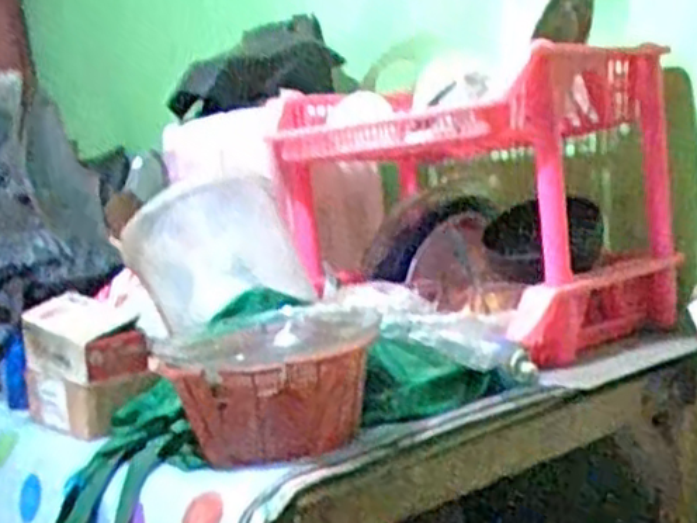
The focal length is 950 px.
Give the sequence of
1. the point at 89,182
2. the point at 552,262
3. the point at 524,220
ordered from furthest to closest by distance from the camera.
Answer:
the point at 89,182, the point at 524,220, the point at 552,262

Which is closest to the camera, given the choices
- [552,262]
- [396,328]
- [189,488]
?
[189,488]

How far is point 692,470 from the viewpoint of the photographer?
3.867 feet

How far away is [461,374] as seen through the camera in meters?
0.95

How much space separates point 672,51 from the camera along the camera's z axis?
1178 mm

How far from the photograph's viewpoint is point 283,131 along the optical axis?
126.0 centimetres

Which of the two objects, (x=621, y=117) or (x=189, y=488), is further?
(x=621, y=117)

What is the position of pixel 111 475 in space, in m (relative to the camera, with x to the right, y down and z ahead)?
(-0.220, 0.199, 0.875)

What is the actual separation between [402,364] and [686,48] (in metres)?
0.57

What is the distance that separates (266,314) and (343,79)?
1.995ft

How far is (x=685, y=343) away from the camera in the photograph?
43.78 inches

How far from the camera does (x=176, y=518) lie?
0.79 meters

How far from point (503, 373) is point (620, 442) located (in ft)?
0.61

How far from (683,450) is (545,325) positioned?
27.1 cm

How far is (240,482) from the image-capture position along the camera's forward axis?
78.0 centimetres

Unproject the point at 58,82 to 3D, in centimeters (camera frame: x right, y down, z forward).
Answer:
(-58.4, -36.1, 189.9)

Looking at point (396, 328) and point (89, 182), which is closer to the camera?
point (396, 328)

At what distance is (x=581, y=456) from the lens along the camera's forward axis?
40.45 inches

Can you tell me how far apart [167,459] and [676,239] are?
0.70 metres

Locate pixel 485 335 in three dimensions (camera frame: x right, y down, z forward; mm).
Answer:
(137, 74, 954)

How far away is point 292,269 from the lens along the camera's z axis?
120.7 cm

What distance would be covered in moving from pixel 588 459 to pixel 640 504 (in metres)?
0.12

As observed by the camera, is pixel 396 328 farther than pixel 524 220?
No
